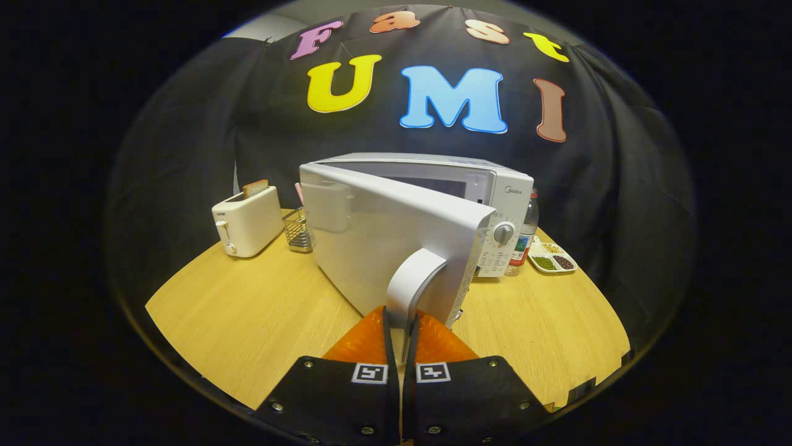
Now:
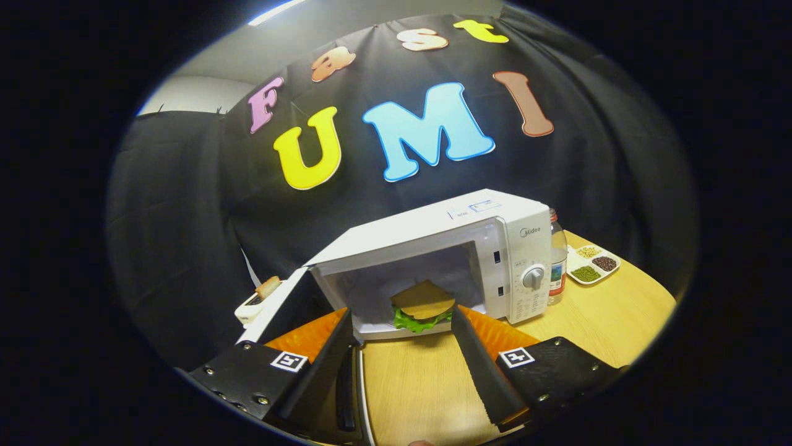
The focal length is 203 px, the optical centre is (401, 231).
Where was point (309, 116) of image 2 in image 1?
[352, 57]
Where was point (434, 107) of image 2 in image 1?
[468, 83]
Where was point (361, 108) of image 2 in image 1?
[403, 63]
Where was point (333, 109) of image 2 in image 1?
[378, 57]
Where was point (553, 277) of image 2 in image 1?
[518, 247]
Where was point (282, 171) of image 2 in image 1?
[306, 94]
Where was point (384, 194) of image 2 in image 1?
[393, 135]
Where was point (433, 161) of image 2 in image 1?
[448, 123]
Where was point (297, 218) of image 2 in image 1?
[301, 139]
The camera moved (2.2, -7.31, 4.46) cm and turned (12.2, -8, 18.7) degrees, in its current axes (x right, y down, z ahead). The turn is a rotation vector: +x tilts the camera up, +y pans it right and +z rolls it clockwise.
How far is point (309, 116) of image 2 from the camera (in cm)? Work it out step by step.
Same point in image 1: (352, 57)
Lens distortion: too large to triangulate
Estimated depth ≈ 59.3 cm
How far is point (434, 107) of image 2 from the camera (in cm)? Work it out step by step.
Same point in image 1: (468, 83)
Lens distortion: too large to triangulate
Estimated depth ≈ 50.2 cm
